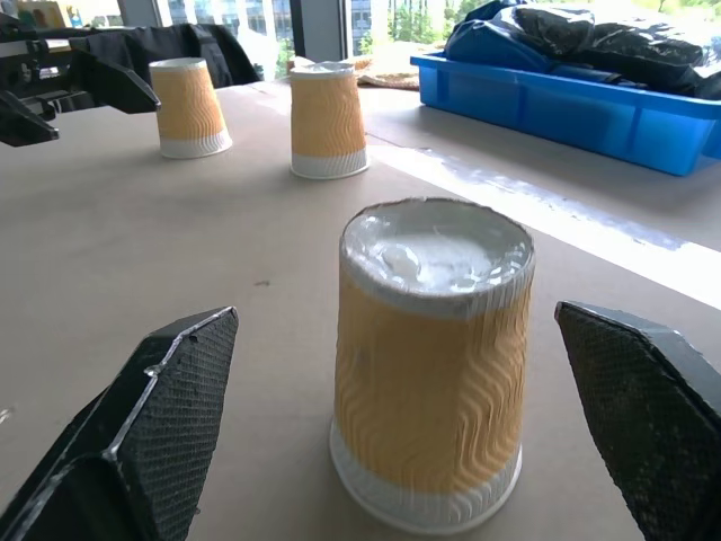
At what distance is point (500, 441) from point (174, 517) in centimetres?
9.6

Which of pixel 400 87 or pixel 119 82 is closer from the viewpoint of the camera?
pixel 119 82

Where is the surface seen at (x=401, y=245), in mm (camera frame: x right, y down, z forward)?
(14, -8, 130)

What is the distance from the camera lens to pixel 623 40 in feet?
1.27

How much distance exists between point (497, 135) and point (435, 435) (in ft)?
1.32

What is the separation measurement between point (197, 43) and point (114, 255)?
960 millimetres

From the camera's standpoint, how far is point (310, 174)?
374 millimetres

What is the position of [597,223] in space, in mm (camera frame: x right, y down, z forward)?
(161, -32, 290)

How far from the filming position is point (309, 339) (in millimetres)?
208

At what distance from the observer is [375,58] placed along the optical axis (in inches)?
27.30

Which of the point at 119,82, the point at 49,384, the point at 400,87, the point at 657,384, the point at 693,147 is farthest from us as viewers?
the point at 400,87

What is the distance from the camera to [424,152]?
1.375 feet

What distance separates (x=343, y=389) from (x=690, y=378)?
0.09m

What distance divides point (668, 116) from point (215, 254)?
13.68 inches

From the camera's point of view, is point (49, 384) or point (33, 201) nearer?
point (49, 384)

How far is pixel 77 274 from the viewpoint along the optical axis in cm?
26.7

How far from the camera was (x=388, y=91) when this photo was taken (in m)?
0.65

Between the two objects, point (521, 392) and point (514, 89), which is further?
point (514, 89)

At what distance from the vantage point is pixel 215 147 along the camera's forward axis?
0.44 m

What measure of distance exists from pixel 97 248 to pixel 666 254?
0.35m

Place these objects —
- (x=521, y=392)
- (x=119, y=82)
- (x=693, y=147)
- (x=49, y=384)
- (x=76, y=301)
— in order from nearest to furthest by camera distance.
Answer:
(x=521, y=392) < (x=49, y=384) < (x=76, y=301) < (x=119, y=82) < (x=693, y=147)

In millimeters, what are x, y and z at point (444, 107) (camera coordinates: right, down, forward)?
(112, -204, 545)

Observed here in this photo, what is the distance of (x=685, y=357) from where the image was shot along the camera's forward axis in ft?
0.22
